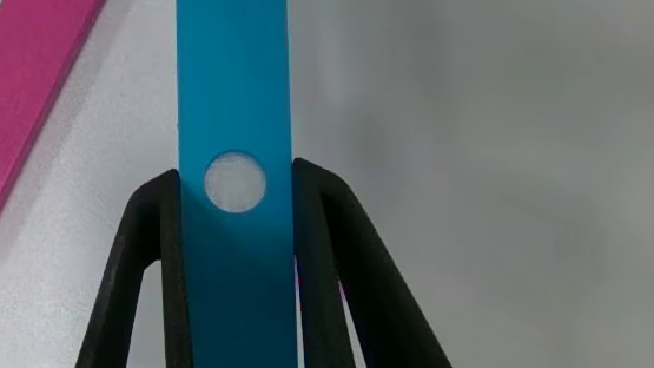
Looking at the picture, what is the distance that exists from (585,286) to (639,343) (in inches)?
0.67

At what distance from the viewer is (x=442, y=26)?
17.0cm

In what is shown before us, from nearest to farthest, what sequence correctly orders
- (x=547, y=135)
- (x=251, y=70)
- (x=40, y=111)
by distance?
(x=251, y=70), (x=40, y=111), (x=547, y=135)

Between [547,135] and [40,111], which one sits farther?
[547,135]

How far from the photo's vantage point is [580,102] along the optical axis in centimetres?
17.4

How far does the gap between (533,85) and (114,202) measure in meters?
0.091

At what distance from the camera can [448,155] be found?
6.71 inches

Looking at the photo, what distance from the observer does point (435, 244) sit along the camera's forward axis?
0.559 ft

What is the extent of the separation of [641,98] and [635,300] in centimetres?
4.2

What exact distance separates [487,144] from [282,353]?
0.071 meters

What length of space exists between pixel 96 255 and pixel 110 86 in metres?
0.037

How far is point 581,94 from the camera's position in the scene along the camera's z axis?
174 mm

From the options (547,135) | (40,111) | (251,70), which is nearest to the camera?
(251,70)

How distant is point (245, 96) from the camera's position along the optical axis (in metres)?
0.127

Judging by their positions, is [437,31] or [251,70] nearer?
[251,70]

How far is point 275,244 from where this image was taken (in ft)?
0.415

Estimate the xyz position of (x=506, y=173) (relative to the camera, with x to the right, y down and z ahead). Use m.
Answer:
(0.036, -0.002, 0.172)

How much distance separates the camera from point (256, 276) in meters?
0.126

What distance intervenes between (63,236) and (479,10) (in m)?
0.100

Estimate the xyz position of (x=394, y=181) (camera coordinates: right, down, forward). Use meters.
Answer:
(0.013, 0.000, 0.169)

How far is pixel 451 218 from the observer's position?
171mm

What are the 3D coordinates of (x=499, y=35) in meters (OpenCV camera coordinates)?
(0.034, -0.031, 0.172)

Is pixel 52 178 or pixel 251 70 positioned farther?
pixel 52 178
